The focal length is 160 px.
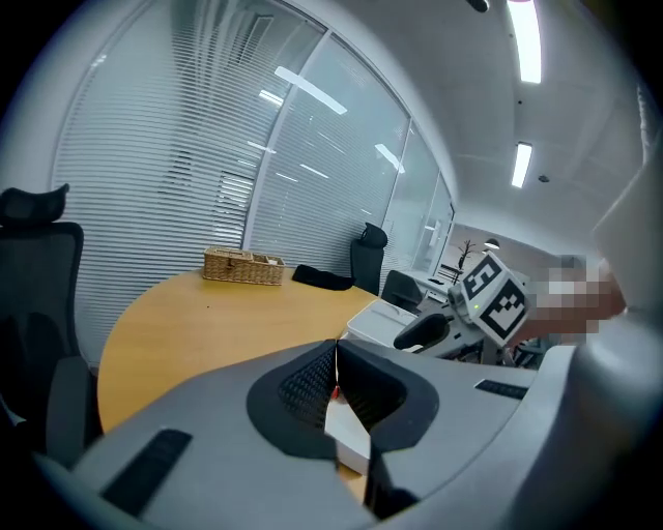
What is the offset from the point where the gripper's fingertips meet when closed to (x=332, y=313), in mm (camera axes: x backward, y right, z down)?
(-412, -9, 114)

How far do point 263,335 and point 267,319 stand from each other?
6.7cm

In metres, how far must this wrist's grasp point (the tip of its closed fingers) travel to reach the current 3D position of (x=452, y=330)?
0.16

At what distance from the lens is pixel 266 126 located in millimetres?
553

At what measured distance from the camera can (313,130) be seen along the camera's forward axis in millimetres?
686

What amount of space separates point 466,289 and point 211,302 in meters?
0.56

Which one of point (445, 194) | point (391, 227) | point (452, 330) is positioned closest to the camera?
point (452, 330)

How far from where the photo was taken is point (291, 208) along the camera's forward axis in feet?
2.60

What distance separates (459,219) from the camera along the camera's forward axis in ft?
9.86

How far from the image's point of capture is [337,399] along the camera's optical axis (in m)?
0.22

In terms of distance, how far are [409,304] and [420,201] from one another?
1249 millimetres

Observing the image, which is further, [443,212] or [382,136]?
[443,212]

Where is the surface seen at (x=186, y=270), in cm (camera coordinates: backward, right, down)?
(-56.2, -66.4, 2.8)

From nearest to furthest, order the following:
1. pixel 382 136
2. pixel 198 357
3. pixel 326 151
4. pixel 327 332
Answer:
pixel 198 357 → pixel 327 332 → pixel 326 151 → pixel 382 136

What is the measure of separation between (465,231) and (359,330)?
4.19 metres

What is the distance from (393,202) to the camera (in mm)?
1316

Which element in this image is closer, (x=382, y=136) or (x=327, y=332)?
(x=327, y=332)

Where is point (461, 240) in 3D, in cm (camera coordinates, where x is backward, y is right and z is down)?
(-310.3, 309.5, -57.5)

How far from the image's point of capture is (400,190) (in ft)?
4.37

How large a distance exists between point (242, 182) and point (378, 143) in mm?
999

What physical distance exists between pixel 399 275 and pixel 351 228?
68.7 centimetres

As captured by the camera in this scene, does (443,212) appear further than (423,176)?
Yes

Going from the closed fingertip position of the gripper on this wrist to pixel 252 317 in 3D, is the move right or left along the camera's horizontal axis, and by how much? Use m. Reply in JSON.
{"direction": "left", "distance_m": 0.221}

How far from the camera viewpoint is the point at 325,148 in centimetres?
76.8

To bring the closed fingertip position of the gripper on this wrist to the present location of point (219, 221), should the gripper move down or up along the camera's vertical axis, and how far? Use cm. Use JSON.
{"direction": "up", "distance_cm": 24.9}

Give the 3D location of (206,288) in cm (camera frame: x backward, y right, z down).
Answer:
(-42.4, -40.7, 7.7)

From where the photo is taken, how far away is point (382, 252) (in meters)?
1.28
